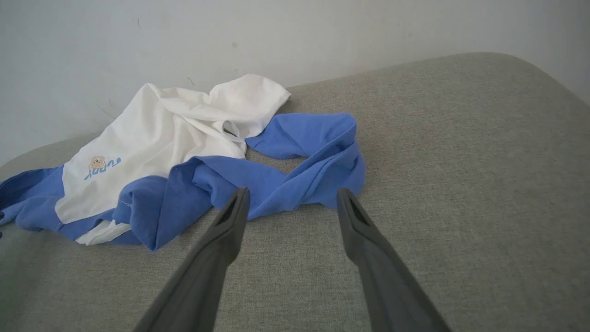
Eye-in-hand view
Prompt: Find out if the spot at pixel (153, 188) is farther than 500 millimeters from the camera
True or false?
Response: false

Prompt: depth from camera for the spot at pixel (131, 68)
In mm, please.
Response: 468

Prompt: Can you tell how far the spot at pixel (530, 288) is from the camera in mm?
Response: 131

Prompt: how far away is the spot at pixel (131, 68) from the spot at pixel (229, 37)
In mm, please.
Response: 230

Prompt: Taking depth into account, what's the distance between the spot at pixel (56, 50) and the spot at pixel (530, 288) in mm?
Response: 763

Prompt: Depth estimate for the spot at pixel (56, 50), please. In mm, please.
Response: 435

